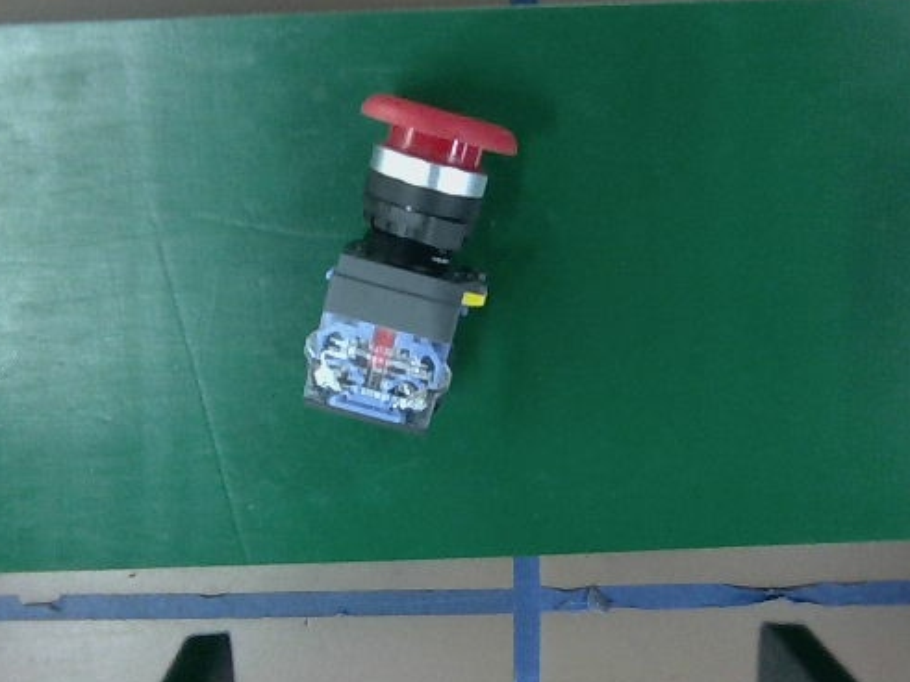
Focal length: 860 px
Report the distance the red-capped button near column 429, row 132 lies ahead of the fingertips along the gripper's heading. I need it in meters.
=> Around 0.061 m forward.
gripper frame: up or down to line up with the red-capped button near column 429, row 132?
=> In gripper coordinates, the vertical direction toward the red-capped button near column 429, row 132 is up.
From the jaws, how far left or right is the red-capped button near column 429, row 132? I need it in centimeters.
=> Roughly 1.1 cm to the left for the red-capped button near column 429, row 132.
